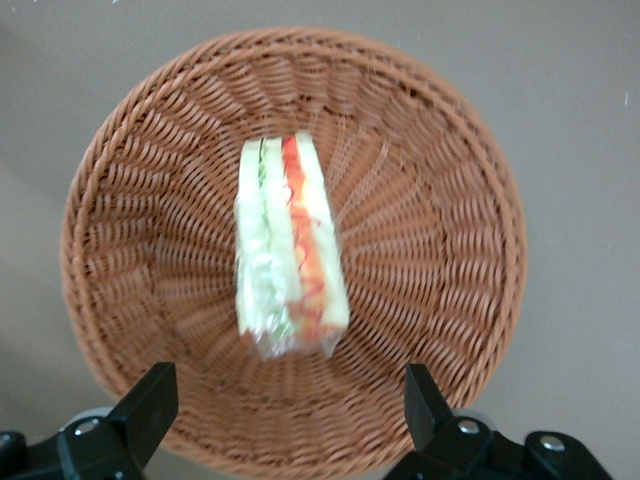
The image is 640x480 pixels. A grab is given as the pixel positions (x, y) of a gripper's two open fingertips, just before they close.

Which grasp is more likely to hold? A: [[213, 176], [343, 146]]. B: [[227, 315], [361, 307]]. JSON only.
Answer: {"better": "B", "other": "slips"}

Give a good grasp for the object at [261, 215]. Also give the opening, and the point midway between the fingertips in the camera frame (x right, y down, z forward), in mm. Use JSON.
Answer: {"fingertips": [[216, 284], [362, 263]], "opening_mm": 77, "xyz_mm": [-17, 15, 201]}

